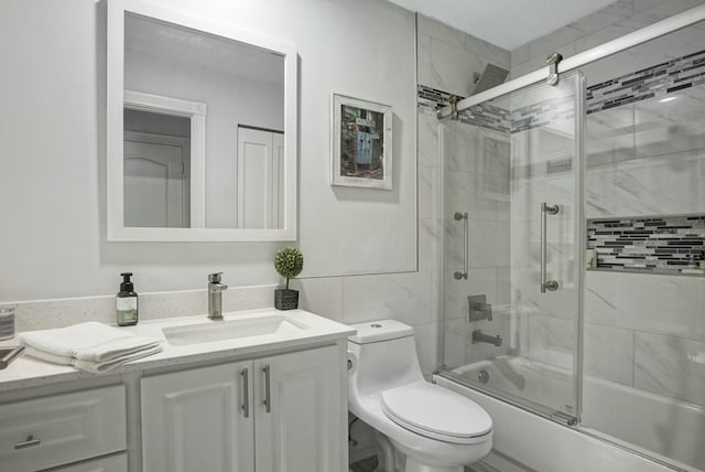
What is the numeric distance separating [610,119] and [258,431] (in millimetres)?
2292

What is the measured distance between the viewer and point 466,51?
95.0 inches

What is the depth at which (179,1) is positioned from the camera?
4.90ft

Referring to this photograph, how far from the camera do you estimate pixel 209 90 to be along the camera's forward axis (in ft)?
5.07

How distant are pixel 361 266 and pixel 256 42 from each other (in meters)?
1.13

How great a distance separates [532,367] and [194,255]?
64.3 inches

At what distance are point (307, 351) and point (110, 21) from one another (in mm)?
1326

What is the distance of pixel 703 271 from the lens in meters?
1.77

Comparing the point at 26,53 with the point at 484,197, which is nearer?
the point at 26,53

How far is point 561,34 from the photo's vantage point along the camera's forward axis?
2338 mm

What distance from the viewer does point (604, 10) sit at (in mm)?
2131

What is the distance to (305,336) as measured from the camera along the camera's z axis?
1.23 m

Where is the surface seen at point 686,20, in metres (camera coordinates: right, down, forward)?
(1.16, -0.75, 1.33)

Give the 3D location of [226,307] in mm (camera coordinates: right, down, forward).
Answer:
(-514, 289, 1567)

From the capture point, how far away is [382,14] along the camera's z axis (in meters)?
2.05

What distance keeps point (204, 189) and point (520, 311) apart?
1613 millimetres

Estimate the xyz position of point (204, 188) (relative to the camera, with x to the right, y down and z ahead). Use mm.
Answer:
(-590, -191, 1531)

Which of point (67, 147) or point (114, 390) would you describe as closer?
point (114, 390)

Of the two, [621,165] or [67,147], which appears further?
[621,165]

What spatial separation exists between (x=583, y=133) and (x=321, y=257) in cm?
128

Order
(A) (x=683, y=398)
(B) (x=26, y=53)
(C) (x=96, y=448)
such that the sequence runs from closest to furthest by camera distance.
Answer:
(C) (x=96, y=448) < (B) (x=26, y=53) < (A) (x=683, y=398)

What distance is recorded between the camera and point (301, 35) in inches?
69.8

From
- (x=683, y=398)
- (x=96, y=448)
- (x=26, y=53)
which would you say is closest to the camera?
(x=96, y=448)
